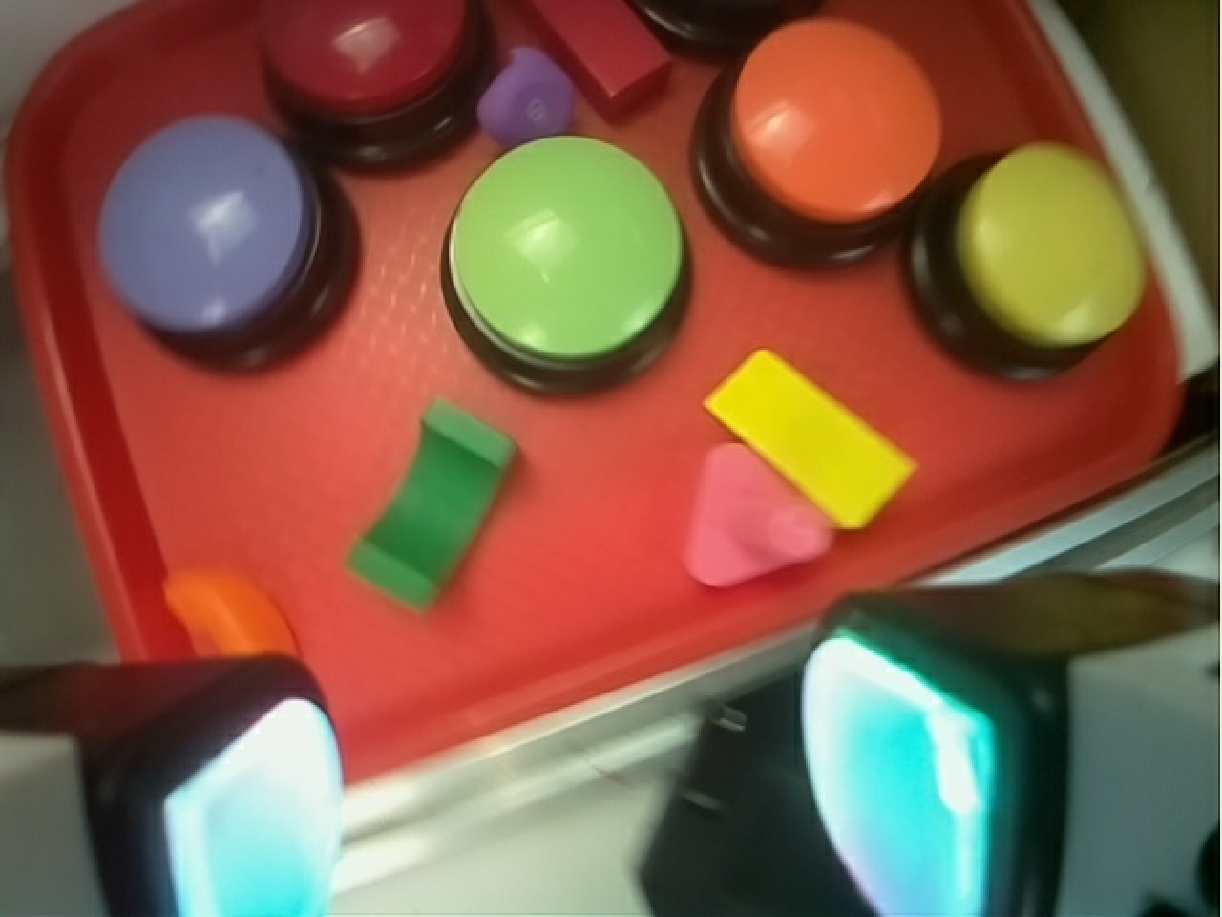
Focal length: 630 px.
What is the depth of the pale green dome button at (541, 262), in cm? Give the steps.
Physical span: about 8.1 cm
Edge pixels: (445, 262), (684, 262)
Span in the image = 684 - 445 = 239 px
Distance = focal length * physical span / span in the image = 630 * 8.1 / 239 = 21.4 cm
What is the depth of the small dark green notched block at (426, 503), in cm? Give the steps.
Physical span: about 3.3 cm
Edge pixels: (397, 487), (478, 531)
Span in the image = sqrt((478 - 397)^2 + (531 - 487)^2) = 92 px
Distance = focal length * physical span / span in the image = 630 * 3.3 / 92 = 22.6 cm
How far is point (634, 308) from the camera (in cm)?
21.2
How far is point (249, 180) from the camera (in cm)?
21.2
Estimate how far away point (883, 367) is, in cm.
24.4
